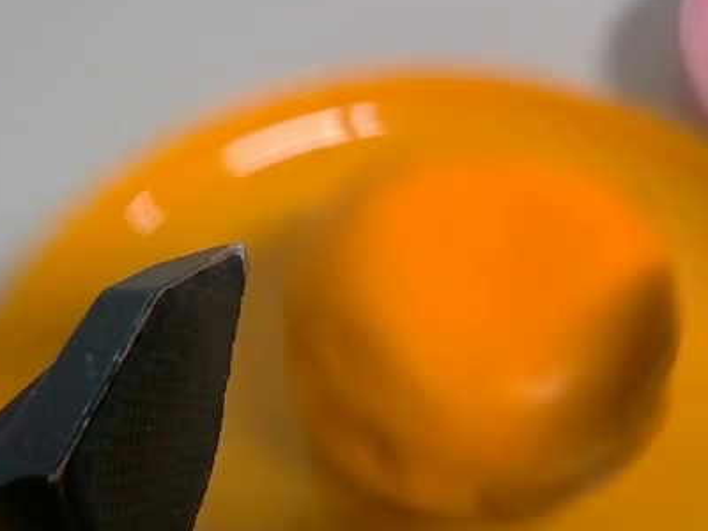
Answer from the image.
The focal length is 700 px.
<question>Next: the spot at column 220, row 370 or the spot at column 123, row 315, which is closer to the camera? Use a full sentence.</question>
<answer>For the spot at column 220, row 370 versus the spot at column 123, row 315, closer to the camera is the spot at column 123, row 315.</answer>
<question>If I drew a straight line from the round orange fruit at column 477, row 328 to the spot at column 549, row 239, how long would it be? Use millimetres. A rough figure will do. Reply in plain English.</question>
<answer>Straight-line distance, the round orange fruit at column 477, row 328 to the spot at column 549, row 239: 19 mm.</answer>
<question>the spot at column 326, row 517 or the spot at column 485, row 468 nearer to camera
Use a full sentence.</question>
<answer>Of the spot at column 326, row 517 and the spot at column 485, row 468, the lower depth value goes to the spot at column 485, row 468.</answer>
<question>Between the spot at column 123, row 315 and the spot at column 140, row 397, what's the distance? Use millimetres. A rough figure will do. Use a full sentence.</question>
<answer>The distance of the spot at column 123, row 315 from the spot at column 140, row 397 is about 9 mm.</answer>
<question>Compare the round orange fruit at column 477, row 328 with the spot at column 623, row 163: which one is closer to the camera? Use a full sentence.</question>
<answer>Of the spot at column 623, row 163 and the round orange fruit at column 477, row 328, the one nearer the lens is the round orange fruit at column 477, row 328.</answer>
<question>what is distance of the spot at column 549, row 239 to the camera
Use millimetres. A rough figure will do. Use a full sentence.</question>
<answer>The z-distance from the camera to the spot at column 549, row 239 is 107 mm.</answer>
